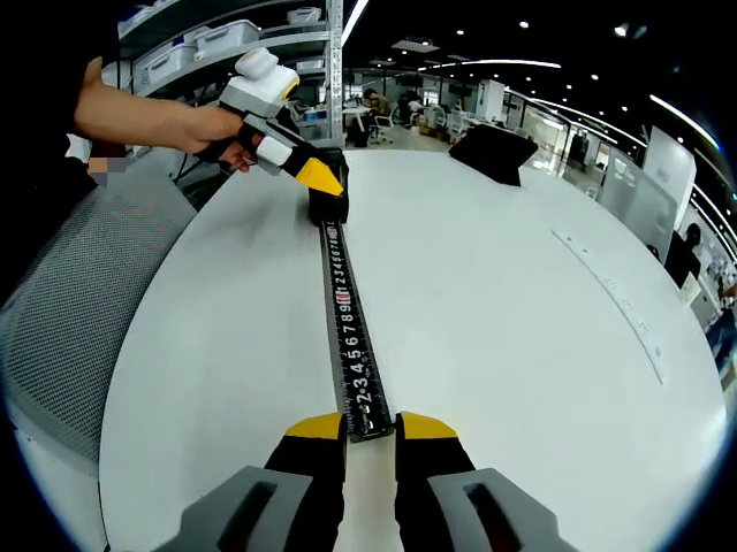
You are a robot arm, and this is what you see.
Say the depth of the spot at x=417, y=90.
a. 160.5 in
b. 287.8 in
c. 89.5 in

a. 160.5 in

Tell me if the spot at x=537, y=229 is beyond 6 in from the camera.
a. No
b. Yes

b. Yes

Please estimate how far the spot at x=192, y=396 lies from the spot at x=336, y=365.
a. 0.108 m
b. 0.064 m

a. 0.108 m

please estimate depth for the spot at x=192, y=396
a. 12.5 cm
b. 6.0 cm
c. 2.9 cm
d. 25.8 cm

a. 12.5 cm

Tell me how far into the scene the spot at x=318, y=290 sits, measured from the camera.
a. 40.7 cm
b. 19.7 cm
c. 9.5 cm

b. 19.7 cm

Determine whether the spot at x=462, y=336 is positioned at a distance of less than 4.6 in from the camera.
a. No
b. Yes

a. No

